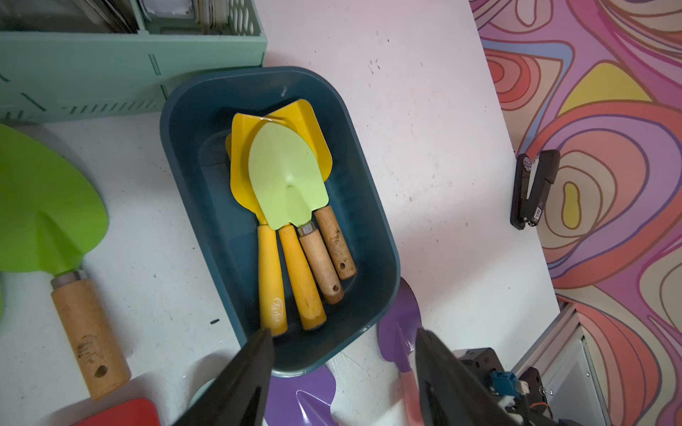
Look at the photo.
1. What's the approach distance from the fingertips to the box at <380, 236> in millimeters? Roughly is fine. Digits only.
158
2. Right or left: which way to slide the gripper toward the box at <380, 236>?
right
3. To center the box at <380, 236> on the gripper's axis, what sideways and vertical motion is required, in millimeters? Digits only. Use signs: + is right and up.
[42, -55]
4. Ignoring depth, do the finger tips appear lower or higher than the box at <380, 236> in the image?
lower
